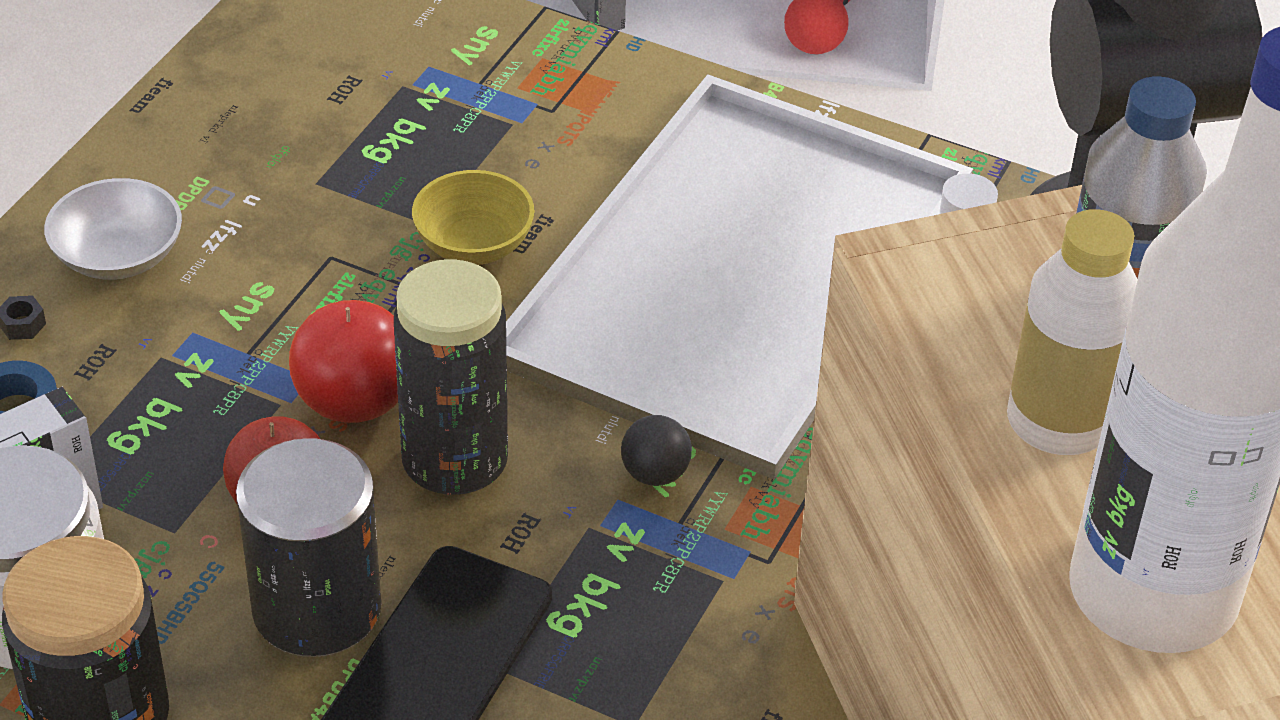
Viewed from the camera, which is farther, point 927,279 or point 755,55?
point 755,55

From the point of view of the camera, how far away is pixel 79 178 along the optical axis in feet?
5.58

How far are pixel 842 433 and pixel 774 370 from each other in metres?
0.28

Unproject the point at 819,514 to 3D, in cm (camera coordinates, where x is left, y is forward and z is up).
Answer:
(-9.8, 137.9, -8.5)

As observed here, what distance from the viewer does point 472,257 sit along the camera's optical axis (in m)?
1.62

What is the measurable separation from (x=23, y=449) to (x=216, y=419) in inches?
6.93

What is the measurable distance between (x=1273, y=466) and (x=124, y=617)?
60.1 centimetres

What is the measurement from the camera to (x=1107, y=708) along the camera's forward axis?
41.98 inches

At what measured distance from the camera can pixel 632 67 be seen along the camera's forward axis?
5.911ft

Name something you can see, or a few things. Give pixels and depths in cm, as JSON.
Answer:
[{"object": "nut", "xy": [19, 310], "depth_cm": 160.5}, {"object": "jar", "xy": [451, 376], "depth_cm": 143.3}]

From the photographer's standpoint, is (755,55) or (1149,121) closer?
(1149,121)

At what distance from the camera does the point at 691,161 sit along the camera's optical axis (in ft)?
5.67

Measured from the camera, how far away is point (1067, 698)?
3.555 ft

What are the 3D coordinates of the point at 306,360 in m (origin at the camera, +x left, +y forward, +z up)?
(0.200, 1.511, 0.000)

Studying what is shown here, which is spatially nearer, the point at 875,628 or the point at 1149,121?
the point at 1149,121

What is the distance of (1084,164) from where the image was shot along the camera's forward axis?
5.211ft

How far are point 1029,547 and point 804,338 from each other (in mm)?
498

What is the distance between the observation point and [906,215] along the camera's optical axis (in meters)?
1.70
